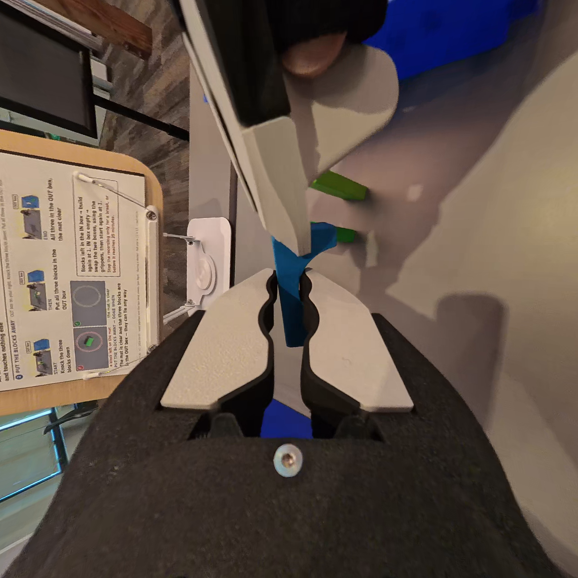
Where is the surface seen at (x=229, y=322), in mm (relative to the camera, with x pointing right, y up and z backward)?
(-22, -12, -90)

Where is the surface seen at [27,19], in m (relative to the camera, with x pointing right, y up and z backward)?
(-0.616, 0.636, -0.582)

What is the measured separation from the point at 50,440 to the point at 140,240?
16.581 ft

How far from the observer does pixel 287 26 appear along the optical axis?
0.063m

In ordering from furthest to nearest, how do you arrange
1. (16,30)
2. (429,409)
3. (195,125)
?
(16,30) → (195,125) → (429,409)

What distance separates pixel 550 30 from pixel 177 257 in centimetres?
239.6

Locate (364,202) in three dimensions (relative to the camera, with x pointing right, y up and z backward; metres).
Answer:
(0.085, 0.097, -0.277)

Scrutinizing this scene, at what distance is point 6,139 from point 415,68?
0.434 m

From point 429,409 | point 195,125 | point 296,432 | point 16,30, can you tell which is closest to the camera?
point 429,409

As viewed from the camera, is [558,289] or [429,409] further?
[558,289]

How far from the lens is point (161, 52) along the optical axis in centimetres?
210.9

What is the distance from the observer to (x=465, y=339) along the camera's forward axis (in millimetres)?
223

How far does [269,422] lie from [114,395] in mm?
310

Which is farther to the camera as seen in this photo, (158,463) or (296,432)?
(296,432)

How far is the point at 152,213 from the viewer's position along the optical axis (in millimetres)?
339

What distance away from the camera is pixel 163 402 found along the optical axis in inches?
2.51

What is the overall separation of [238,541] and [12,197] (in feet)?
1.383

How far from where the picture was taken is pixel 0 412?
31.7 cm

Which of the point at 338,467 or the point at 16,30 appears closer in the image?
the point at 338,467

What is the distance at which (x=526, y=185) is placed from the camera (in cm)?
18.9

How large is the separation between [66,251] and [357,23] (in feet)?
1.285

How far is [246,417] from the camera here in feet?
0.239

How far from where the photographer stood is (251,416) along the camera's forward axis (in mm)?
75
